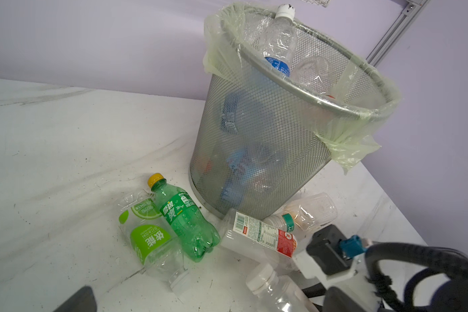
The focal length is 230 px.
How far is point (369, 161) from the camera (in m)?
0.80
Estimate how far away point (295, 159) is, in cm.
31.2
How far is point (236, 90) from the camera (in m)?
0.28
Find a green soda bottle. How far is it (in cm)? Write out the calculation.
Pixel: (196, 231)
Endpoints: (150, 177), (208, 251)
Apparent size = sqrt((208 - 150)^2 + (251 - 177)^2) = 94 px
Real size: about 15.9 cm
Depth = focal length * real size / apparent size = 230 * 15.9 / 94 = 38.9 cm
